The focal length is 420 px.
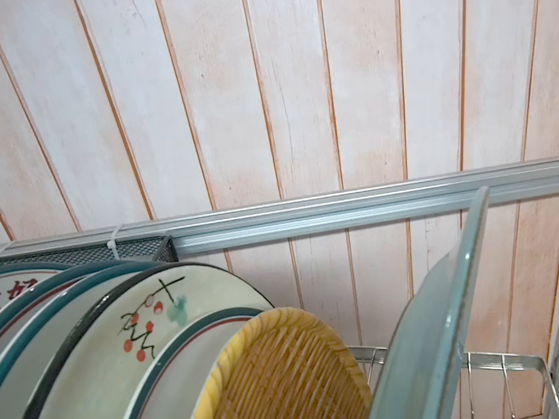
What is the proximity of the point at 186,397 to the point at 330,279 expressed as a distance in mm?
347

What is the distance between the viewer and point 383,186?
18.69 inches

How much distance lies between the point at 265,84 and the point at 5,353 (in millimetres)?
341

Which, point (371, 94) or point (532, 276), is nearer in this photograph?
point (371, 94)

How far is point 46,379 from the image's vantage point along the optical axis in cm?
15.1

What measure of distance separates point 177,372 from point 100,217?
345mm

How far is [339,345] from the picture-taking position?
0.820ft

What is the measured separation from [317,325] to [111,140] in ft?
1.053

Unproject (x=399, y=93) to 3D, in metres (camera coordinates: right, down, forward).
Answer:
(0.128, -0.111, 0.449)

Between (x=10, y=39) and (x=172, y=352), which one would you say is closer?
(x=172, y=352)

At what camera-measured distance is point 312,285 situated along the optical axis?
20.52 inches

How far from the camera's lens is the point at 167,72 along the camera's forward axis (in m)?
0.452

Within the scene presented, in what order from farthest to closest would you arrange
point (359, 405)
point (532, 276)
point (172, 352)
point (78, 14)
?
point (532, 276) > point (78, 14) > point (359, 405) > point (172, 352)

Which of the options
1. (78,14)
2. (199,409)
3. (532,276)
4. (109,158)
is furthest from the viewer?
(532,276)

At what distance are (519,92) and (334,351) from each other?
0.359 meters

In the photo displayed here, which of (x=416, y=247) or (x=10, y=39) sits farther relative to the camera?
(x=416, y=247)

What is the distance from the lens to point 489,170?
18.21 inches

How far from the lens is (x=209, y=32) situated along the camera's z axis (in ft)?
1.447

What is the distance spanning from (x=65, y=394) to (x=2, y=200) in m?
0.391

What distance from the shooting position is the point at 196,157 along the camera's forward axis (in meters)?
0.476

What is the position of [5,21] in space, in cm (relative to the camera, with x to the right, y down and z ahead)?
(-22.2, -14.2, 44.3)

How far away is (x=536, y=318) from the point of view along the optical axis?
53.2 centimetres

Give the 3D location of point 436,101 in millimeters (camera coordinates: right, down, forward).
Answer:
(169, -106, 449)
